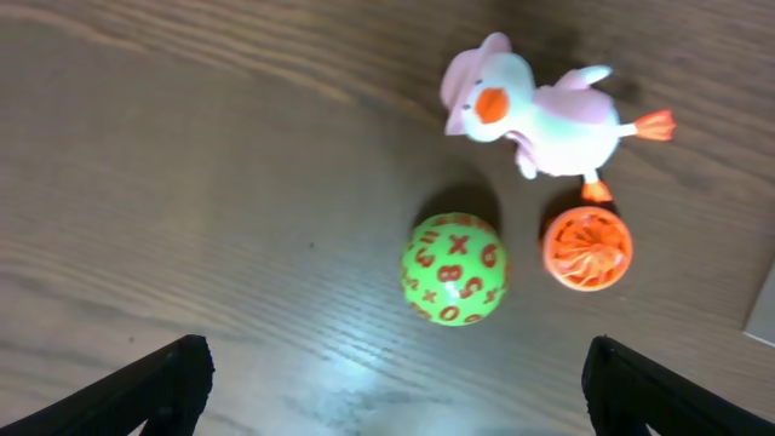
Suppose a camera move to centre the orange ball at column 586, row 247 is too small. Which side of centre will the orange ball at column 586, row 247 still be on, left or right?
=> right
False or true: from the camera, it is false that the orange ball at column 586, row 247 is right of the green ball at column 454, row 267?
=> false
